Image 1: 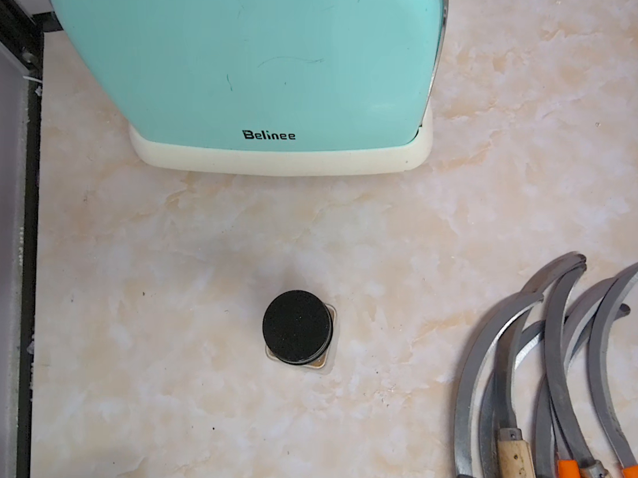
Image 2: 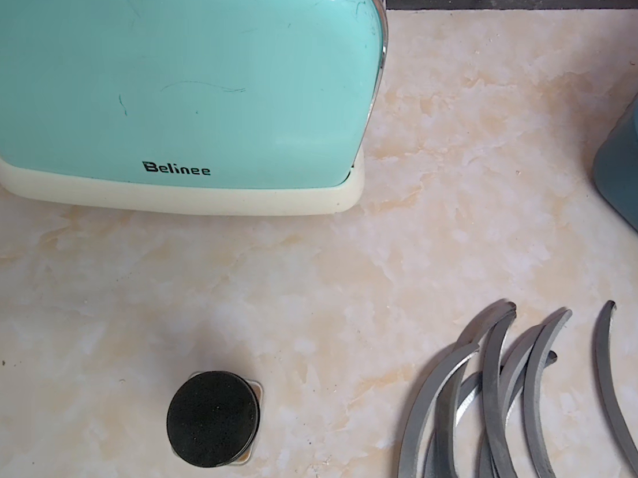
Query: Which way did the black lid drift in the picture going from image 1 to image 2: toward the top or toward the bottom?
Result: toward the bottom
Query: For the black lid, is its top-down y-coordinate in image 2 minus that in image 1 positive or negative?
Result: positive
